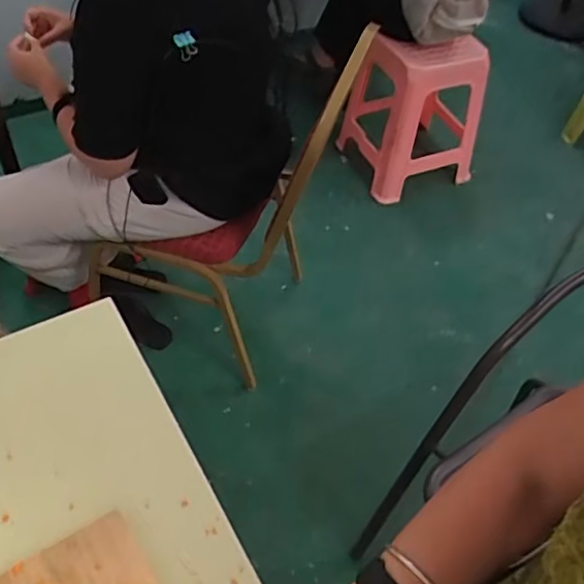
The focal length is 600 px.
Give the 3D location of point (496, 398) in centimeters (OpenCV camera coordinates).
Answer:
(52.5, 27.4, 154.8)

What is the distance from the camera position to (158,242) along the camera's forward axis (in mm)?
1206

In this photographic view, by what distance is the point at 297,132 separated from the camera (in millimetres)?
1233

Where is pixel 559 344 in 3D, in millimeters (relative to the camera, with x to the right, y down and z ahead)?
(674, 131, 1519)

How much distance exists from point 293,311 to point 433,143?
79.1 cm

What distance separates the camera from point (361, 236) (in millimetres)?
1799

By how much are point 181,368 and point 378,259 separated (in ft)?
2.140

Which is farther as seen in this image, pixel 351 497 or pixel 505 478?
pixel 351 497

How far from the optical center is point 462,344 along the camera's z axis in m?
1.607

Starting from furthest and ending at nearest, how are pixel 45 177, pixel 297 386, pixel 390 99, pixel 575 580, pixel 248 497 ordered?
pixel 390 99 > pixel 297 386 > pixel 248 497 > pixel 45 177 > pixel 575 580

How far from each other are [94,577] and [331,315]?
1141 millimetres

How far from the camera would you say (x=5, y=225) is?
1145 millimetres

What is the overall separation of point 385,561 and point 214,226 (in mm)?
850

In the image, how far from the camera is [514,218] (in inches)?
73.54

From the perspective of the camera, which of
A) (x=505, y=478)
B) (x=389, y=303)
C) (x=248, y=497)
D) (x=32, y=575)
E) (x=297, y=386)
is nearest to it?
(x=505, y=478)

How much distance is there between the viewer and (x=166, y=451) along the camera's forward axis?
26.53 inches

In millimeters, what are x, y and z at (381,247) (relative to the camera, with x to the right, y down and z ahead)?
(263, -132, 1780)

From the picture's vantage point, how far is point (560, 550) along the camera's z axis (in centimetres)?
30.6

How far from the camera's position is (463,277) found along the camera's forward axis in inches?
68.82

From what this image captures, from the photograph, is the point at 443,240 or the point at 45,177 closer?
the point at 45,177

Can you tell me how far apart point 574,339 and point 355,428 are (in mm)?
597

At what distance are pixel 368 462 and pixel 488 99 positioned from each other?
124.8 cm

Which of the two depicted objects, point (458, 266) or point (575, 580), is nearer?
point (575, 580)
